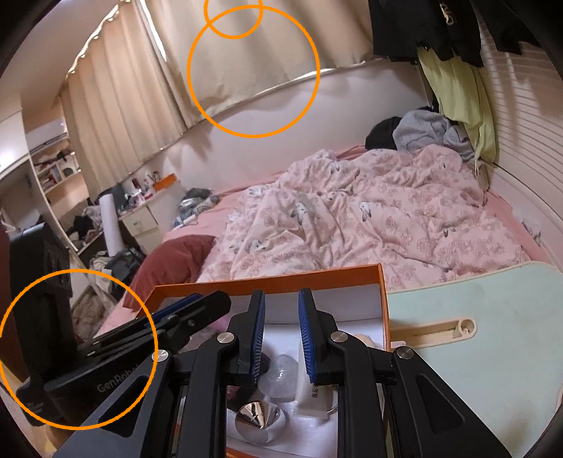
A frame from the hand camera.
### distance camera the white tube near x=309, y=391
0.117m

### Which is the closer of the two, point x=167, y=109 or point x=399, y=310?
point x=399, y=310

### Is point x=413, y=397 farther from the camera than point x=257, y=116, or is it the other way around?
point x=257, y=116

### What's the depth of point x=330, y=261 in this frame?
0.579m

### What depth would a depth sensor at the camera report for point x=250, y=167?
1.416m

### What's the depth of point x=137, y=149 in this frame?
1.341m

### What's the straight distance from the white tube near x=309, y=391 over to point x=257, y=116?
1.398m

